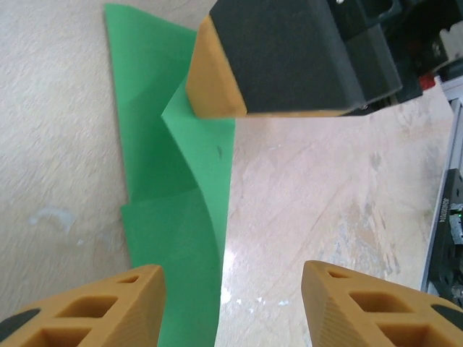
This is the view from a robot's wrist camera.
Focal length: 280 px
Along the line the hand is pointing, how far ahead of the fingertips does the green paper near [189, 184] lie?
5.9 cm
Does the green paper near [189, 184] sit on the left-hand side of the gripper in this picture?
Yep
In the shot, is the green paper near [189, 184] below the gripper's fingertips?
Nope
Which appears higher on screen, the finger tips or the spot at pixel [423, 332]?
The finger tips
